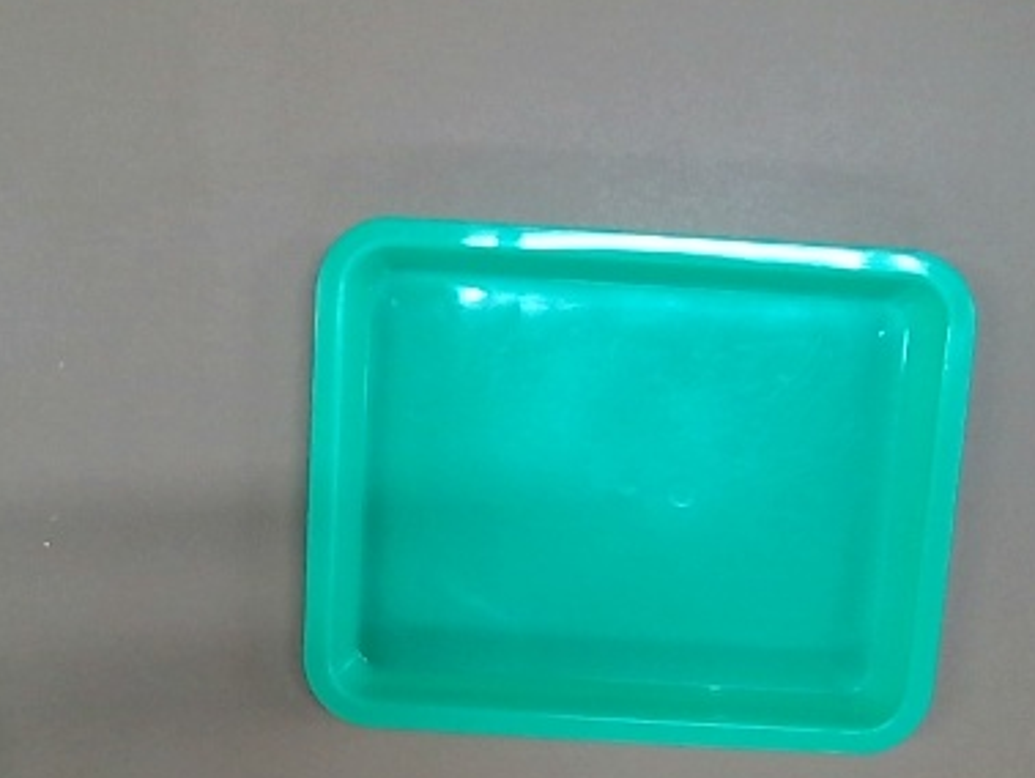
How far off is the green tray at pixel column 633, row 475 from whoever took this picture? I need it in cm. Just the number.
57.0
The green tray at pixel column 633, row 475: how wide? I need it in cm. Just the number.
33.4
